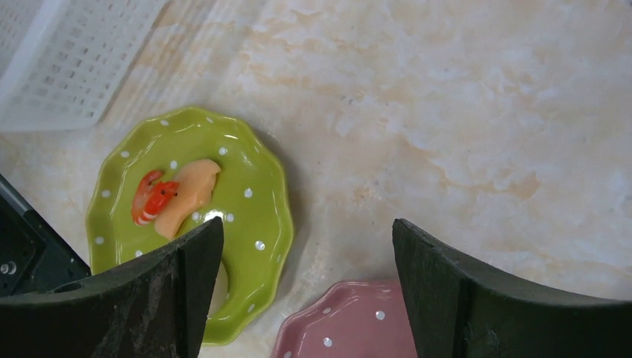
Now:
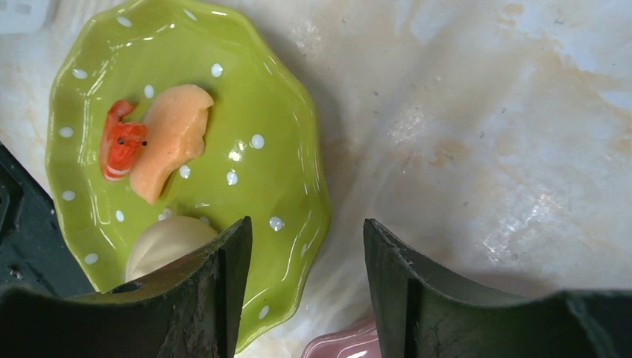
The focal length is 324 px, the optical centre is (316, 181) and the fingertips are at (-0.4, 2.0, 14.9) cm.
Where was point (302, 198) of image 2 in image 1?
[276, 226]
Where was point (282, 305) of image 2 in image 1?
[262, 302]
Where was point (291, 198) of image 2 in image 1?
[268, 227]
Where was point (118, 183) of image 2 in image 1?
[145, 227]
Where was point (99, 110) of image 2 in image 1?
[133, 178]
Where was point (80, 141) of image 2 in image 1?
[114, 200]
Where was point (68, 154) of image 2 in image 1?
[103, 210]
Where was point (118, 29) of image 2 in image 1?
[158, 127]
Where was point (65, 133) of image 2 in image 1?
[105, 194]
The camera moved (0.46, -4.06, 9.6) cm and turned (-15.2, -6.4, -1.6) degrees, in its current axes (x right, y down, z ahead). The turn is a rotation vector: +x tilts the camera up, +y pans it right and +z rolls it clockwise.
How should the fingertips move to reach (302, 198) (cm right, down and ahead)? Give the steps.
In image 1: (276, 226)
Lens distortion: small
Without the rotation = (276, 226) rotated by (15.2, 6.4, 1.6) degrees = (313, 139)
Disparity in y = 139 − 198 = -59 px
Pixels from centre = 139 − 181 = -42 px
Depth = (focal length × move down − pixels from centre × move ahead) ÷ disparity = (324 × (-4.06) − (-42) × 9.6) ÷ (-59) = (-1315.44 − (-403.2)) ÷ (-59) = -912.24 ÷ (-59) = 15.5 cm
Right of the camera = (x − centre x) × depth ÷ focal length = (302 − 316) × 15.5 ÷ 324 = -0.7 cm
Down from the camera = (y − centre y) × depth ÷ focal length = (198 − 181) × 15.5 ÷ 324 = 0.8 cm
From the fingertips = (right, down, depth) − fingertips = (-0.7, 0.8, 15.5) − (-0.4, 2.0, 14.9) = (-0.3, -1.2, 0.6) cm
Between the fingers? maybe
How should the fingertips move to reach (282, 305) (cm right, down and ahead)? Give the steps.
In image 1: (262, 302)
Lens distortion: small
Without the rotation = (262, 302) rotated by (15.2, 6.4, 1.6) degrees = (299, 209)
Disparity in y = 209 − 305 = -96 px
Pixels from centre = 209 − 181 = 28 px
Depth = (focal length × move down − pixels from centre × move ahead) ÷ disparity = (324 × (-4.06) − 28 × 9.6) ÷ (-96) = (-1315.44 − 268.8) ÷ (-96) = -1584.24 ÷ (-96) = 16.5 cm
Right of the camera = (x − centre x) × depth ÷ focal length = (282 − 316) × 16.5 ÷ 324 = -1.7 cm
Down from the camera = (y − centre y) × depth ÷ focal length = (305 − 181) × 16.5 ÷ 324 = 6.3 cm
From the fingertips = (right, down, depth) − fingertips = (-1.7, 6.3, 16.5) − (-0.4, 2.0, 14.9) = (-1.3, 4.3, 1.6) cm
Between the fingers? no
